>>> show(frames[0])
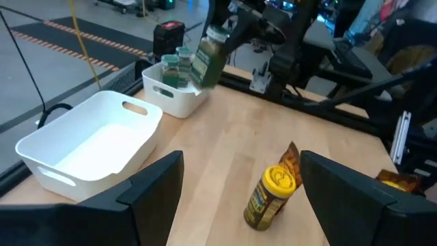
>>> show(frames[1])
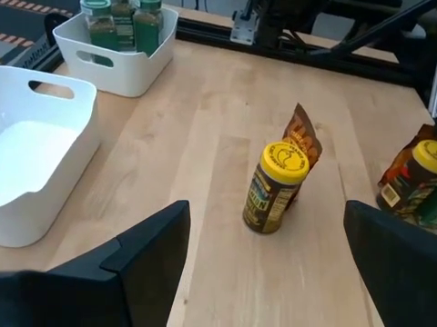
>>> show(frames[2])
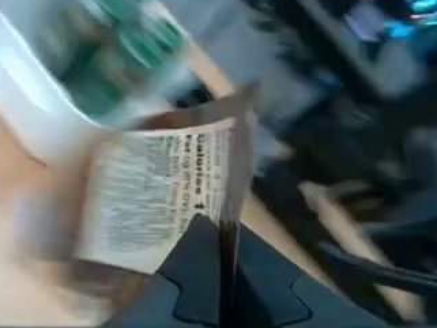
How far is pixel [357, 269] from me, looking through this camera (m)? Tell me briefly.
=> Measured from the camera, pixel [357, 269] is 0.62 metres away.
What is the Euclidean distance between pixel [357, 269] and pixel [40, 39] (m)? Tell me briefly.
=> As the crow flies, pixel [357, 269] to pixel [40, 39] is 0.49 metres.
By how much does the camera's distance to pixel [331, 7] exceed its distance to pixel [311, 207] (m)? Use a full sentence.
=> The distance from the camera to pixel [331, 7] exceeds that to pixel [311, 207] by 0.20 metres.
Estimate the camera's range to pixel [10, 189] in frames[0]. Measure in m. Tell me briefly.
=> Pixel [10, 189] in frames[0] is at a depth of 0.33 metres.
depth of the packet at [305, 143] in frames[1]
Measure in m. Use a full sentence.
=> The distance from the camera to the packet at [305, 143] in frames[1] is 0.32 metres.
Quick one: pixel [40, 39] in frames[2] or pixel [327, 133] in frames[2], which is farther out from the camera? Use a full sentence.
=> Comparing pixel [40, 39] in frames[2] and pixel [327, 133] in frames[2], the more distant object is pixel [327, 133] in frames[2].
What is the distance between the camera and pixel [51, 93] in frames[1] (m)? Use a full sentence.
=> The range from the camera to pixel [51, 93] in frames[1] is 0.44 metres.
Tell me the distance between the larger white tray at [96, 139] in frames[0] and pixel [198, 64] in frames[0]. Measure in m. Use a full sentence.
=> The actual distance between the larger white tray at [96, 139] in frames[0] and pixel [198, 64] in frames[0] is close to 0.25 metres.
